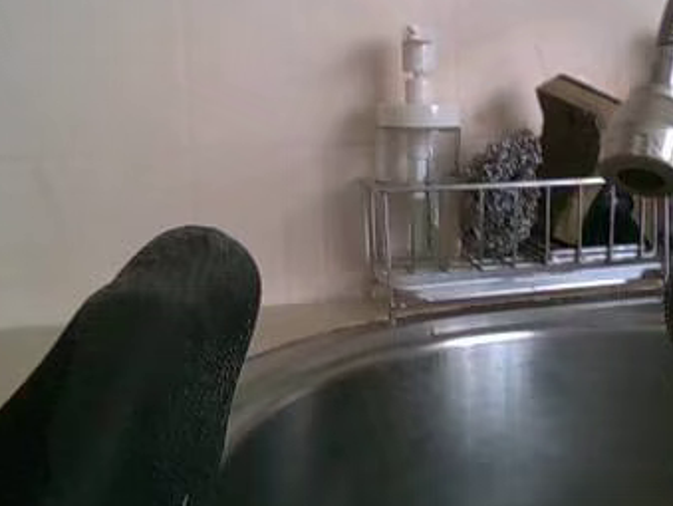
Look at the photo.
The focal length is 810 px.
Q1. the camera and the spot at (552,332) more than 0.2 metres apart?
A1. Yep

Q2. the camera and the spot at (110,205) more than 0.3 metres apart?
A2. Yep

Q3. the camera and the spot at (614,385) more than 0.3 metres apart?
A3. Yep

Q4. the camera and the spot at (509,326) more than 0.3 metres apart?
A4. Yep

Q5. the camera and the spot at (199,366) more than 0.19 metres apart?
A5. Nope

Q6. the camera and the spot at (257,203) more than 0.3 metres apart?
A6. Yep

